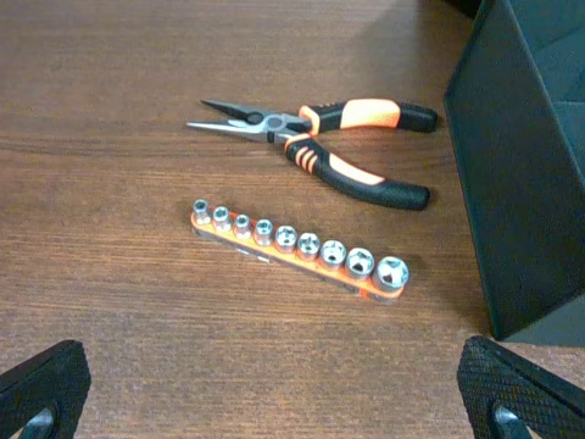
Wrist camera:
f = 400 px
From the tips of the fingers, how far forward along the approach axis is the box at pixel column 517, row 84?
(A) 129 millimeters (B) 253 millimeters
Answer: A
Compared with the jaws, is the box on the left or the right?
(A) right (B) left
Answer: A
What distance separates the pliers from the camera?
(A) 171 millimeters (B) 112 millimeters (C) 262 millimeters
Answer: C
how much do i slide the jaws over and up or down so they're lined up on the pliers
Answer in mm.
Answer: Left: 8 millimeters, up: 13 millimeters.
Up or down, and how much, to bring the fingers in line with the box in the wrist camera picture?
(A) down: 48 millimeters (B) up: 48 millimeters
Answer: B
